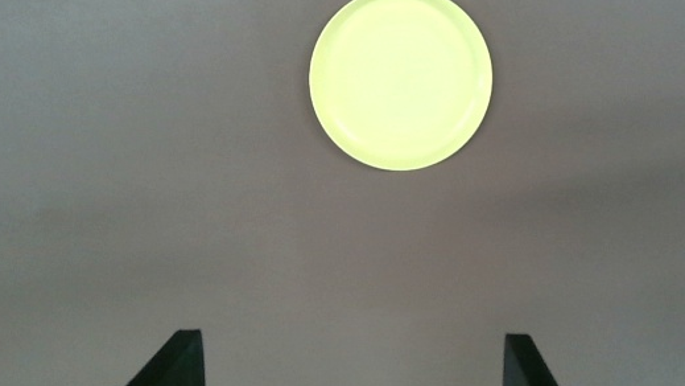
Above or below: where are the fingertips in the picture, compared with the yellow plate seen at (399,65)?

below

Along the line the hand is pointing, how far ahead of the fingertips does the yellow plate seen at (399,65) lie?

14.8 in

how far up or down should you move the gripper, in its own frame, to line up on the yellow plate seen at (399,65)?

up 4.5 in

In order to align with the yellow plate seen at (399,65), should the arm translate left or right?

right

